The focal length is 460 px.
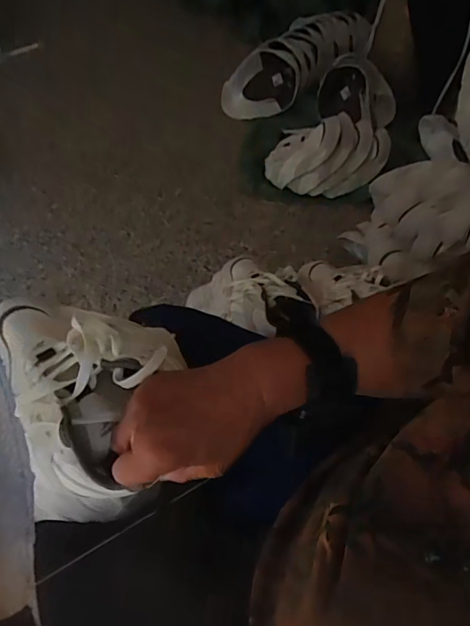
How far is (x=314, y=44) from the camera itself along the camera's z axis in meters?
1.40

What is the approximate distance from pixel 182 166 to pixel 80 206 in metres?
0.27

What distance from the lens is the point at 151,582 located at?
41.9 centimetres

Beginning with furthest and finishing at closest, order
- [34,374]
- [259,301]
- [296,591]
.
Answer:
[259,301] → [34,374] → [296,591]

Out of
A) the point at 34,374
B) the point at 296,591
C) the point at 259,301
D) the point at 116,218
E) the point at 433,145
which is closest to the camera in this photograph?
the point at 296,591

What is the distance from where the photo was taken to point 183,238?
1.14 metres

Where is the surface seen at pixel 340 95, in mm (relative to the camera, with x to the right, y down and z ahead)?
(285, -574, 1367)

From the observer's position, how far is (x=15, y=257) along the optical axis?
1101mm

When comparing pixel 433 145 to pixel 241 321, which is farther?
pixel 433 145

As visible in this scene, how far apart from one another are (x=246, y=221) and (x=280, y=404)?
0.92 m

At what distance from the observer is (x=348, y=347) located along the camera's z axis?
330 mm

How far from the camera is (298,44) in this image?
4.533 feet

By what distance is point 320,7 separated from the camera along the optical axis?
6.726 feet

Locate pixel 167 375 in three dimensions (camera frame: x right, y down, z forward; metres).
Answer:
(-0.050, 0.048, 0.336)

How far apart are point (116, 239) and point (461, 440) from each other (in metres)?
1.01

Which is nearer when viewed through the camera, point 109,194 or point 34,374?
point 34,374

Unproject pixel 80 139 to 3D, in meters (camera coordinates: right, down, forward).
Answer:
(-0.415, -0.448, 1.326)

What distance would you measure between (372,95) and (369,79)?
0.129ft

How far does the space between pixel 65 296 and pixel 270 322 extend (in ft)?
1.72

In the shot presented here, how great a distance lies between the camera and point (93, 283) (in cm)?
105.2

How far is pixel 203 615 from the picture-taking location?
41.1 cm

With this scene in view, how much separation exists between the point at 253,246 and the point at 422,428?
0.94 m

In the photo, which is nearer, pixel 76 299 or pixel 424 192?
pixel 424 192
